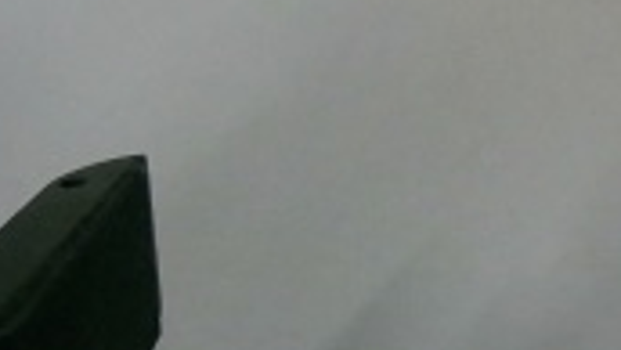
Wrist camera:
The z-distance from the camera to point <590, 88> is 5.9 in.
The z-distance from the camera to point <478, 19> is 6.4 in.
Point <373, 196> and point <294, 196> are 0.6 in apart.
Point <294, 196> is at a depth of 5.8 in.
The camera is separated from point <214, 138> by 6.2 in.
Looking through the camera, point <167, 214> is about 5.9 in away.
